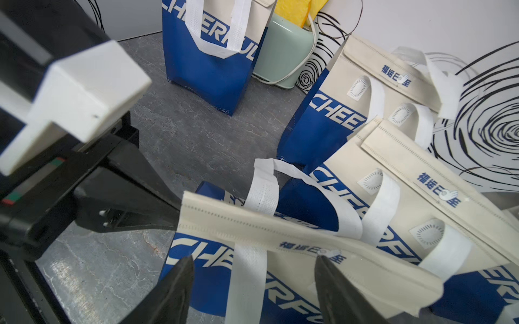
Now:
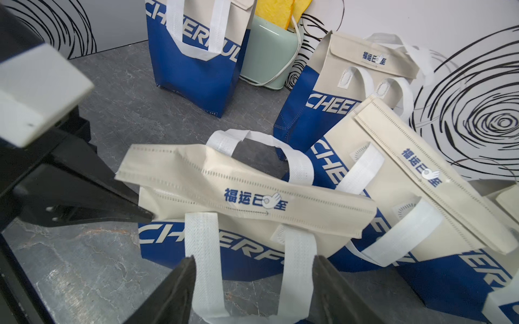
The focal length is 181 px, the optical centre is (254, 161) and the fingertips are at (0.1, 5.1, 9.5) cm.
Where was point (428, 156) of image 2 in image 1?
[446, 178]
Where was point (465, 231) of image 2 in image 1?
[491, 249]
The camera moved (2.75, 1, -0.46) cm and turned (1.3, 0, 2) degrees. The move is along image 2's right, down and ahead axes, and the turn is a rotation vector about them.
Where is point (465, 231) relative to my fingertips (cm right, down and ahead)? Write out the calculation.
In image 1: (491, 249)
Lens distortion: small
Corrected for the turn = (491, 249) rotated by (-1.3, 0, -2) degrees = (497, 246)
Disparity in x = 497 - 465 = 32 px
Pixels from centre = 497 - 254 = 243 px
Depth = (focal length * move right - pixels from centre * move ahead) / disparity = (181 * 2.75 - 243 * (-0.46)) / 32 = (497.75 - (-111.78)) / 32 = 609.53 / 32 = 19.0 cm
Right of the camera ~ 22.2 cm
Down from the camera ~ 7.0 cm
From the fingertips = (right, down, depth) - fingertips = (22.2, 7.0, 19.0) - (0.1, 5.1, 9.5) = (22.1, 1.9, 9.5) cm
Between the fingers? no
